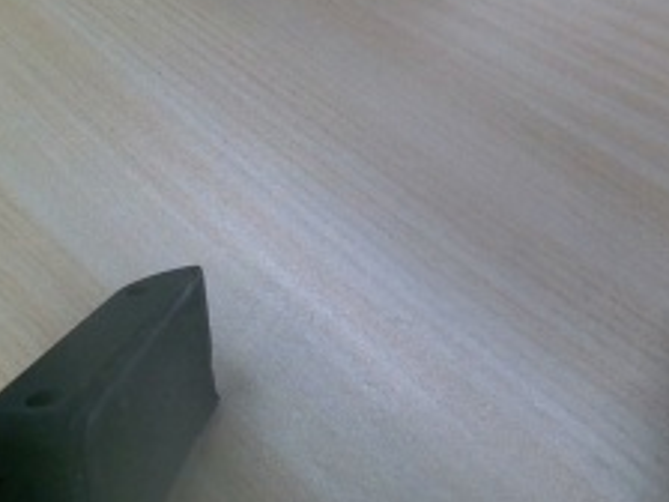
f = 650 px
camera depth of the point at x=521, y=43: 13.7 centimetres.
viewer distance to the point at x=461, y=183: 12.7 centimetres.
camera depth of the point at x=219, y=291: 13.1 centimetres.
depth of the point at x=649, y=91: 12.4 centimetres.
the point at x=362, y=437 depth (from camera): 11.3 centimetres.
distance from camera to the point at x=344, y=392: 11.7 centimetres.
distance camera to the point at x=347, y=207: 13.1 centimetres.
